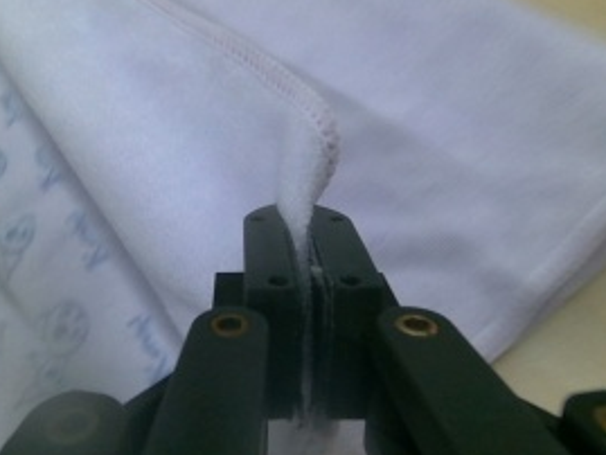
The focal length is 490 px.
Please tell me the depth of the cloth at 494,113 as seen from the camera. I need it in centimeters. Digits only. 18.3
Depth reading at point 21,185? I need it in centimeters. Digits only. 20.4
